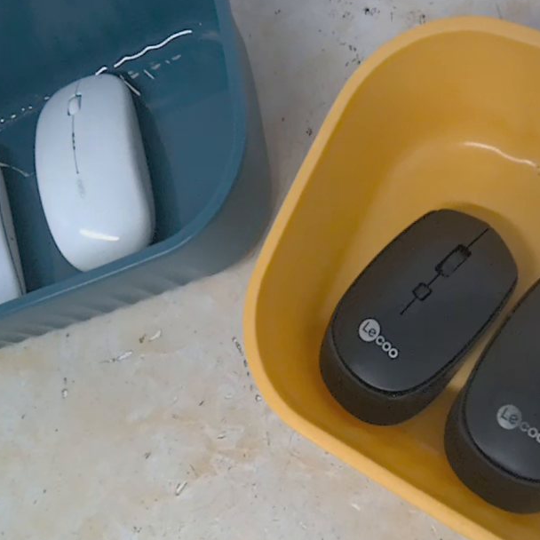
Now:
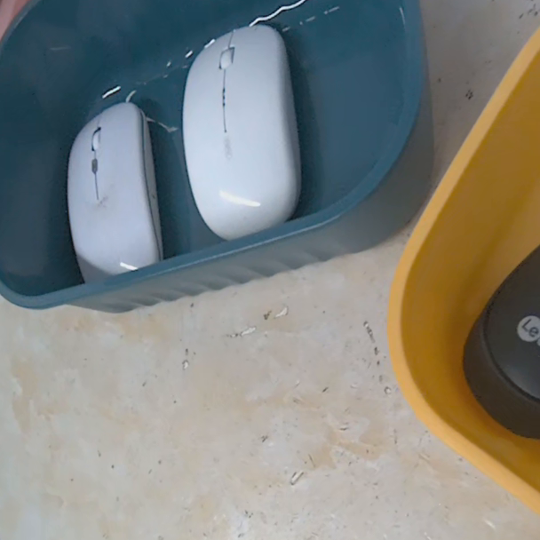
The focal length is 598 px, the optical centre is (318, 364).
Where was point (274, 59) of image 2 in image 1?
[121, 105]
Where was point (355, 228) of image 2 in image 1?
[205, 252]
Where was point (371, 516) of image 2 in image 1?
[252, 515]
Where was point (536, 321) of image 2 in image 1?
[373, 324]
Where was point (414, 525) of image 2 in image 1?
[290, 517]
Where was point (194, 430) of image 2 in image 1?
[78, 456]
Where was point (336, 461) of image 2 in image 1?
[216, 468]
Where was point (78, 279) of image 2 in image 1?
out of view
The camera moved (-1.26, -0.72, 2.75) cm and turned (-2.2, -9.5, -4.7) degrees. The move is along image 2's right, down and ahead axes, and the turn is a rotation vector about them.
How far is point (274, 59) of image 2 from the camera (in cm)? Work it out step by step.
Match in image 1: (121, 105)
Lens distortion: small, but non-square pixels can throw off triangulation
Estimated depth ≈ 29.0 cm
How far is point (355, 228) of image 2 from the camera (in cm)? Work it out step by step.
Match in image 1: (205, 252)
Lens distortion: small, but non-square pixels can throw off triangulation
Estimated depth ≈ 25.0 cm
